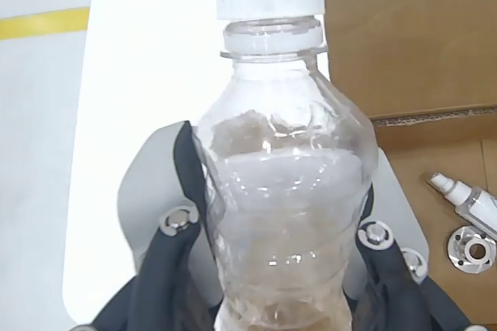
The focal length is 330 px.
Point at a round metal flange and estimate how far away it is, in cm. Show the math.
Pixel: (470, 252)
Edge pixels: (449, 239), (493, 265)
Span in pixels = √((493 − 449)² + (265 − 239)²) = 51 px
Actual span ≈ 5.7 cm
Distance = focal length × actual span ÷ span in pixels = 330 × 5.7 ÷ 51 = 36.9 cm
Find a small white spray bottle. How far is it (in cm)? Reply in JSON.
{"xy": [492, 213], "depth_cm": 35.7}
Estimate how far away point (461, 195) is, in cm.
37.1
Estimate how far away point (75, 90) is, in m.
1.221
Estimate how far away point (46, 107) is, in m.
1.228
